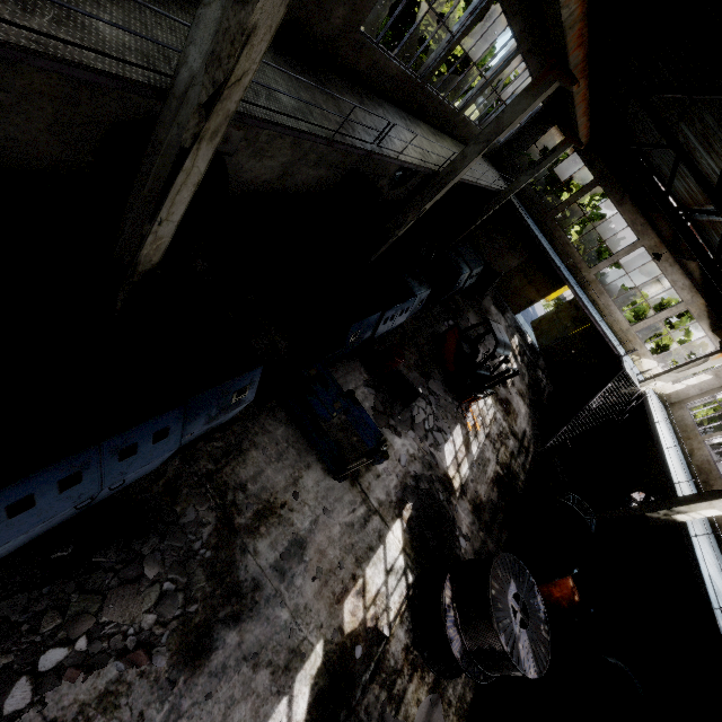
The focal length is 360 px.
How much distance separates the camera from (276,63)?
648 centimetres

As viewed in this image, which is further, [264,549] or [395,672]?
[395,672]

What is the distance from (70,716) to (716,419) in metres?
53.3

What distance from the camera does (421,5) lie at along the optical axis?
17375 mm

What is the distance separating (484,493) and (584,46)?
12122 millimetres

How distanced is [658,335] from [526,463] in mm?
34834

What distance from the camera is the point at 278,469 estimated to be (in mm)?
7254

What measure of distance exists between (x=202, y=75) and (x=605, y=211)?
74.4 m

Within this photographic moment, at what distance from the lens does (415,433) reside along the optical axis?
10.8 m

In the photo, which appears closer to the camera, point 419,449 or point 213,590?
point 213,590

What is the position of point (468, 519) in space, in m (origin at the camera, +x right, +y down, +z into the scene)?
(3.16, 4.65, 10.59)

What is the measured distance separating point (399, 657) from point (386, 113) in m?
13.1

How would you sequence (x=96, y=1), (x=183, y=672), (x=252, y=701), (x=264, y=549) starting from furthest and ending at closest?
(x=264, y=549)
(x=252, y=701)
(x=183, y=672)
(x=96, y=1)

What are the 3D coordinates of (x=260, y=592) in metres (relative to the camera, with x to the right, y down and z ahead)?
(-1.67, 3.84, 5.97)

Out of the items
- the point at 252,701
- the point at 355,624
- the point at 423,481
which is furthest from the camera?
the point at 423,481

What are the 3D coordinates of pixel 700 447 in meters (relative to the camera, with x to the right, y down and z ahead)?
(15.76, 4.01, 16.78)

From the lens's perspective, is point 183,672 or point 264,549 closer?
point 183,672

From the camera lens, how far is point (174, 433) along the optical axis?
492 centimetres

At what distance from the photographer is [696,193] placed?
1467cm

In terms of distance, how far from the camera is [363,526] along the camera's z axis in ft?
26.2

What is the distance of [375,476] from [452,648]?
3.61 m

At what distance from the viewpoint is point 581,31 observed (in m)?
7.53

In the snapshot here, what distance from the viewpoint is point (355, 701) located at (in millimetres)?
6164
